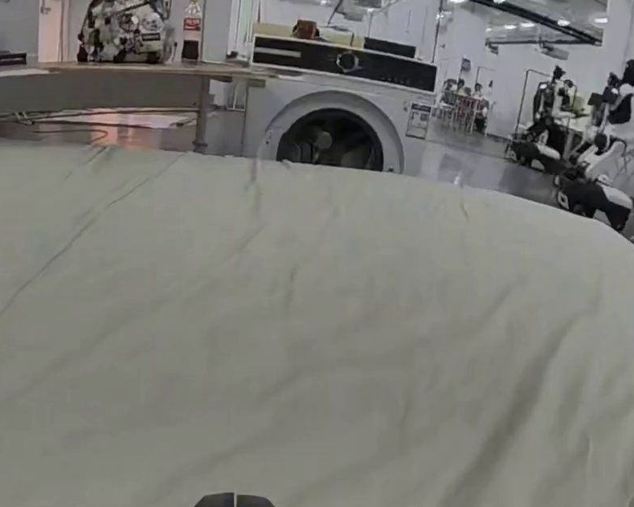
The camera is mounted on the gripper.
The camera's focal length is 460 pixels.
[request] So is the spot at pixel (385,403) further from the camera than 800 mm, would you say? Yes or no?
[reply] No
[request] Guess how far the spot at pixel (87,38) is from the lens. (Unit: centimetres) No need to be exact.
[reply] Around 114 cm
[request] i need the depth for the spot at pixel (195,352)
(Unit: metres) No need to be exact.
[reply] Around 0.32 m
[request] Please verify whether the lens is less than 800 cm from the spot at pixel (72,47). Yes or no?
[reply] Yes
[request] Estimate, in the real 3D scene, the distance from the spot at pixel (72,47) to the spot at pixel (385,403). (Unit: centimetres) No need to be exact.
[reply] Around 698 cm
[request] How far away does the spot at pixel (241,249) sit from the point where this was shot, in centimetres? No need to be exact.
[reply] Around 49 cm
